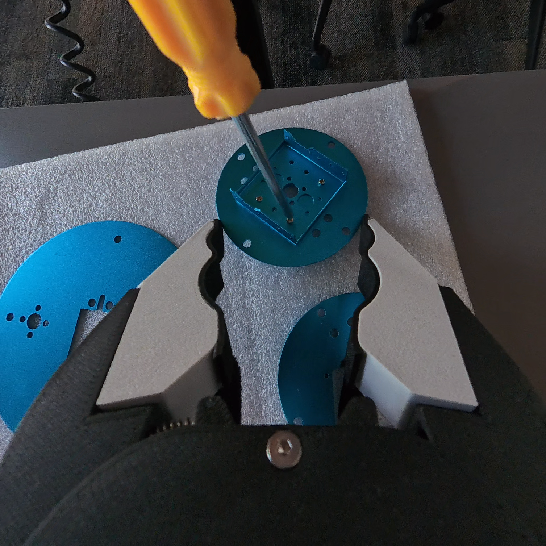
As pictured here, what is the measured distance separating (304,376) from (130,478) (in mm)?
100

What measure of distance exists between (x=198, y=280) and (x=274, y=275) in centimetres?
6.3

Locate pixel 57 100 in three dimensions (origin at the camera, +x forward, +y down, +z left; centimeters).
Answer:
(106.2, -63.2, 77.7)

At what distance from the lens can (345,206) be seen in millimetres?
140

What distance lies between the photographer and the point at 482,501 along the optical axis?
46mm

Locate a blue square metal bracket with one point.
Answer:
(290, 190)

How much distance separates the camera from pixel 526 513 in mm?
47

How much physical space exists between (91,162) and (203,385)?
0.553ft

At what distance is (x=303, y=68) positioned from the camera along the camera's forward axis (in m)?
0.927

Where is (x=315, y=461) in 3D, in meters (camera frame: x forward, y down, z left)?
(0.052, 0.031, -0.007)

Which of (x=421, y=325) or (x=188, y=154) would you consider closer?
(x=421, y=325)

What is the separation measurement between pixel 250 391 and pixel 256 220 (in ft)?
0.273

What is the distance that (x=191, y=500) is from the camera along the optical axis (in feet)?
0.161

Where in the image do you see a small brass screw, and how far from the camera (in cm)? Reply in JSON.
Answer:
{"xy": [289, 220], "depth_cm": 13.8}

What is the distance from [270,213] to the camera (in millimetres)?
141

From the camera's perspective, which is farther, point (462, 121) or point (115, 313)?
point (462, 121)

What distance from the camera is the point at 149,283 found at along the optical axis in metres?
0.097

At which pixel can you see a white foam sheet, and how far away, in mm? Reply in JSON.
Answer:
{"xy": [134, 184], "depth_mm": 173}

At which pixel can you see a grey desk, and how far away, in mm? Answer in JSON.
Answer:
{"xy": [529, 199], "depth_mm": 138}

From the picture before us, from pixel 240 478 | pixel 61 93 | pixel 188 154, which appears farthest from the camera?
pixel 61 93

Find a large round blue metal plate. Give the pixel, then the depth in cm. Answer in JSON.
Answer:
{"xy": [58, 304], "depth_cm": 16.8}

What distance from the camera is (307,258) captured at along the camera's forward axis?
0.138 meters
